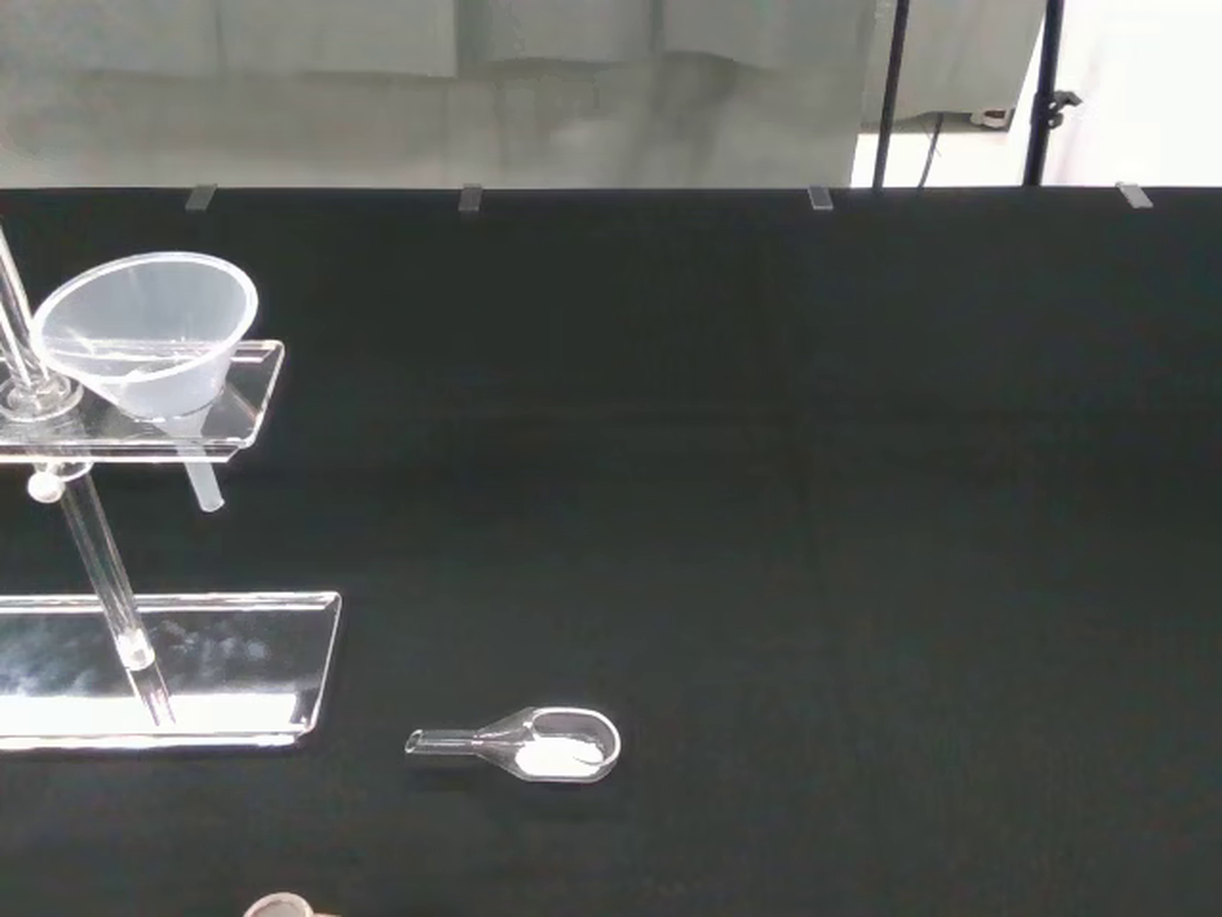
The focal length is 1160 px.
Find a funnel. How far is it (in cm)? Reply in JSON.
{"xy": [146, 329], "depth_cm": 51.7}
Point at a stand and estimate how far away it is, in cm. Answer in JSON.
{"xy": [107, 669], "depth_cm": 62.7}
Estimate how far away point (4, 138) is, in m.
1.347
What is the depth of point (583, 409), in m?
0.809
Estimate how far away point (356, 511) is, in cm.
72.6
